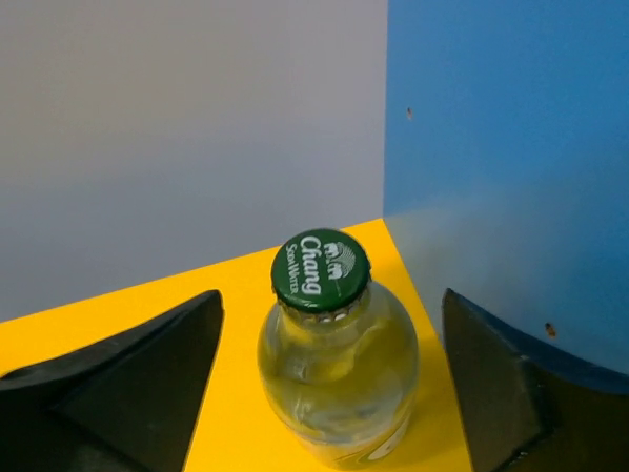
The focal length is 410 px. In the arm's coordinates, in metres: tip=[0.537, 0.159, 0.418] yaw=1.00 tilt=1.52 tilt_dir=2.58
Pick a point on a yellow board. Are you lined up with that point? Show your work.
Yellow board: at (246, 459)
Going straight down, the gripper lands at: (353, 401)
Error right in the image: about -0.060 m
Error up in the image: about -0.032 m
Image right, in the arm's axes = (cos(yaw), sin(yaw)) = (cos(1.00), sin(1.00)) = (0.540, 0.841)
Image up, in the arm's axes = (-sin(yaw), cos(yaw)) = (-0.841, 0.540)
Move = error right * image right + error up * image up = -0.060 * (0.540, 0.841) + (-0.032) * (-0.841, 0.540) = (-0.005, -0.068) m
Target = tip + move = (0.537, 0.159) + (-0.005, -0.068) = (0.532, 0.091) m
Distance to move = sqrt((-0.005)^2 + (-0.068)^2) = 0.068 m
Lined up (within 0.02 m)? 0.068 >= 0.02, so no
